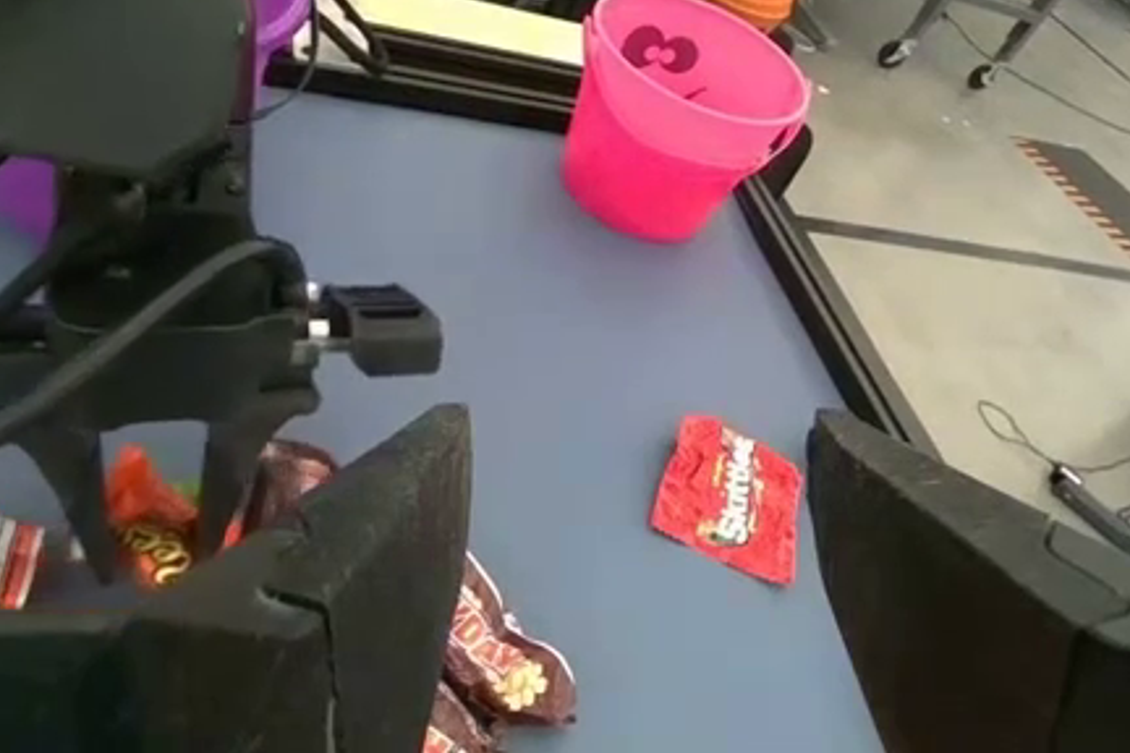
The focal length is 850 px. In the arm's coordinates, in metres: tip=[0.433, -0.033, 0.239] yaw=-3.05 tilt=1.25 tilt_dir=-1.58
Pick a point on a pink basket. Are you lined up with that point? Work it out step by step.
Pink basket: at (678, 113)
Going straight down, the gripper lands: below the image
Gap right in the image ≈ 0.092 m
Gap up in the image ≈ 0.361 m
Image right, in the arm's axes = (cos(yaw), sin(yaw)) = (cos(-3.05), sin(-3.05)) = (-0.996, -0.091)
Image up, in the arm's axes = (-sin(yaw), cos(yaw)) = (0.091, -0.996)
Move = gap right · image right + gap up · image up = 0.092 · (-0.996, -0.091) + 0.361 · (0.091, -0.996) = (-0.059, -0.368) m
New position = tip + move = (0.433, -0.033) + (-0.059, -0.368) = (0.374, -0.401) m
Distance to move = √((-0.059)² + (-0.368)²) = 0.373 m
Lined up (within 0.02 m)? 0.373 ≥ 0.02, so no
